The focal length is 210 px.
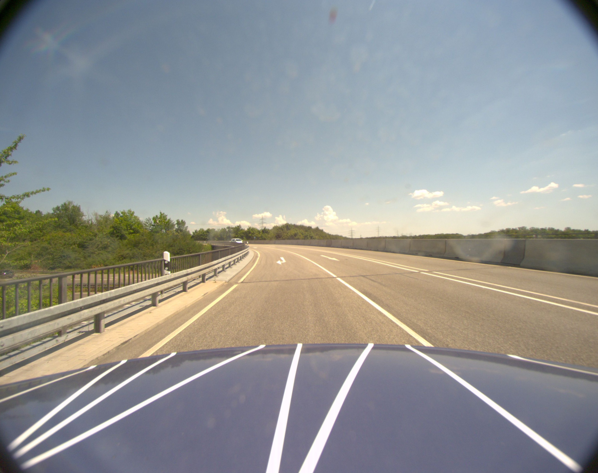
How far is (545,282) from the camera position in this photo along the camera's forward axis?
6564mm

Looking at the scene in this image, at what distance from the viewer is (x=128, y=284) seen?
4653mm

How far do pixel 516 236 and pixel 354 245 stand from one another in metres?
15.8

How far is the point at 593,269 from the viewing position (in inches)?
270

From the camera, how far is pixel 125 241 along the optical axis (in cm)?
5767

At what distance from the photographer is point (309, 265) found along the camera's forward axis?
13021 mm

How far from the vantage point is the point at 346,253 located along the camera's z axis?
2008 cm

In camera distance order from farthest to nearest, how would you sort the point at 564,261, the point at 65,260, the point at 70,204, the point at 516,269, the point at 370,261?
the point at 70,204, the point at 65,260, the point at 370,261, the point at 516,269, the point at 564,261

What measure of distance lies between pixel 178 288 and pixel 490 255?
13.6 meters

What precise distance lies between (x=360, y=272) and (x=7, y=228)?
12.9 m

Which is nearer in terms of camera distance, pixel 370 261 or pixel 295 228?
pixel 370 261

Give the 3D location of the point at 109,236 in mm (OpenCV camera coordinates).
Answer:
(-52554, -727, 57858)

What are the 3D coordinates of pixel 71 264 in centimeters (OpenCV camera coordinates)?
(-5459, 609, 5013)

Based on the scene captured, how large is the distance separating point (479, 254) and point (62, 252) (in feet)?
255

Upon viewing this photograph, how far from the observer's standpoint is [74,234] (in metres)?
59.8

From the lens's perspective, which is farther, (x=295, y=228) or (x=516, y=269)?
(x=295, y=228)

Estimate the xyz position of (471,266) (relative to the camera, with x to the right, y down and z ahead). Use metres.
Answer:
(8.29, 1.34, 10.17)

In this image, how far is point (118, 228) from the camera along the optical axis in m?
58.8

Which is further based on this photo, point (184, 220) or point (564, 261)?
point (184, 220)

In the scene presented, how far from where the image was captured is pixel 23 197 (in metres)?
8.11

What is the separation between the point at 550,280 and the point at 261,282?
988 centimetres

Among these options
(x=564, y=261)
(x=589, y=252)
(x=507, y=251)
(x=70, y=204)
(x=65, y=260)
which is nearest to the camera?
(x=589, y=252)

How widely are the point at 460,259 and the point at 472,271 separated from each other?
3524mm
